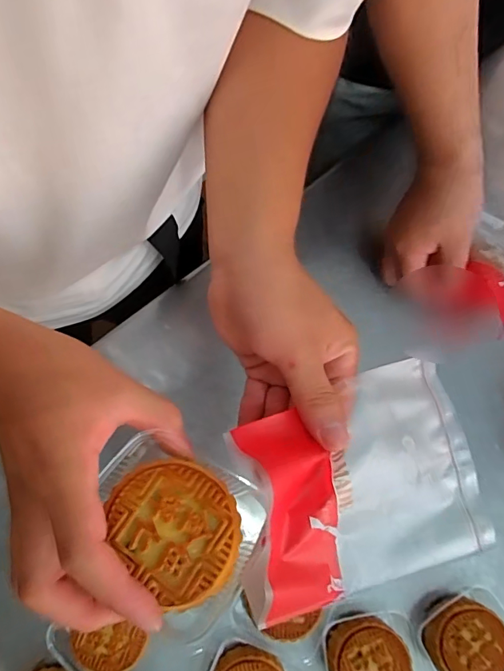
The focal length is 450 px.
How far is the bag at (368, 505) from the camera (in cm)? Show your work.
Opposite edges: (243, 572), (478, 486)
Real size: about 13.1 cm
Apparent size = sqrt((478 - 243)^2 + (572 - 486)^2) = 250 px
Depth = focal length * real size / apparent size = 450 * 13.1 / 250 = 23.6 cm
